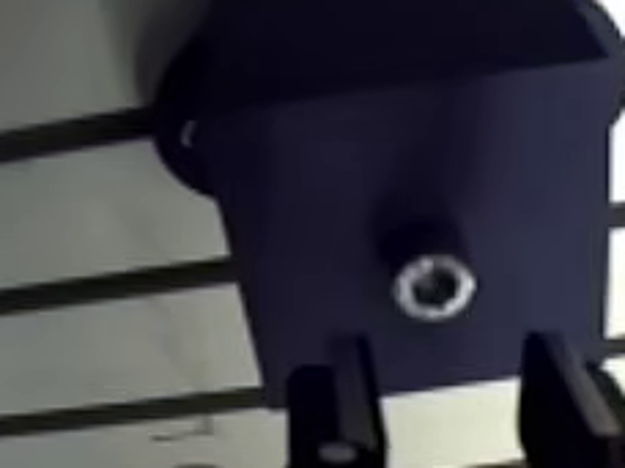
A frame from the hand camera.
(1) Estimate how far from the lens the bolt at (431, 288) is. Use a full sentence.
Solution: The camera sees the bolt at (431, 288) at a depth of 201 mm.
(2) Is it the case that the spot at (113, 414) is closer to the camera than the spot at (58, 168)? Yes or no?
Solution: no
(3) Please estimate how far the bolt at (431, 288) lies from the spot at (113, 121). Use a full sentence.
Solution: A string stretched from the bolt at (431, 288) to the spot at (113, 121) would measure 110 mm.
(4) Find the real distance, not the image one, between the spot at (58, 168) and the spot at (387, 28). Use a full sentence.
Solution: In the real scene, the spot at (58, 168) and the spot at (387, 28) are separated by 109 mm, point to point.
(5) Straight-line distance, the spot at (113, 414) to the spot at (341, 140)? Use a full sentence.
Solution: Between the spot at (113, 414) and the spot at (341, 140), the distance is 173 mm.
